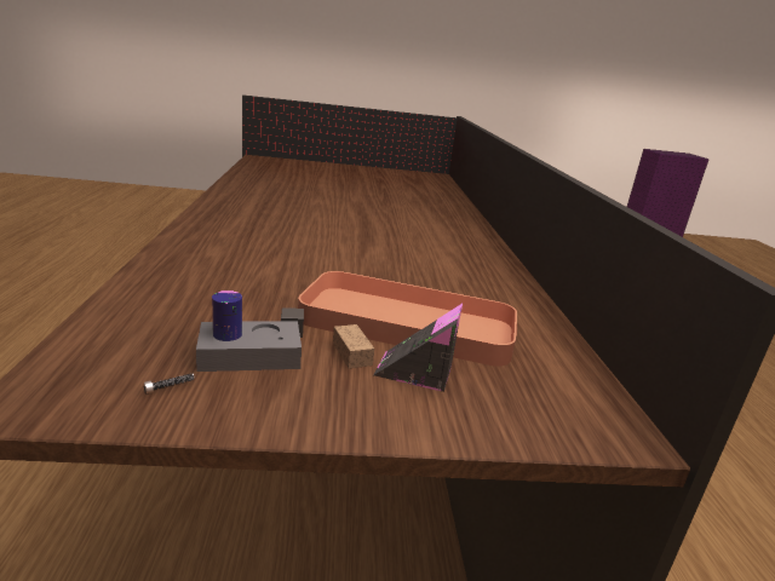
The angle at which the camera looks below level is 23 degrees.
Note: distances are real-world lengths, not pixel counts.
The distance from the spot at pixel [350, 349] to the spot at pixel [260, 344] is 122 millimeters.
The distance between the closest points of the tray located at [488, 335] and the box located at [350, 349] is 14 millimeters.
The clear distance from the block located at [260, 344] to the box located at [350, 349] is 53 millimeters.
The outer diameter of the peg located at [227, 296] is 39 millimeters.
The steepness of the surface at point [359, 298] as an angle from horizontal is 2 degrees.
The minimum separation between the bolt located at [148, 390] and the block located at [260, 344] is 20 millimeters.
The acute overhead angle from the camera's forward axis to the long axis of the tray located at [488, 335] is 79 degrees.
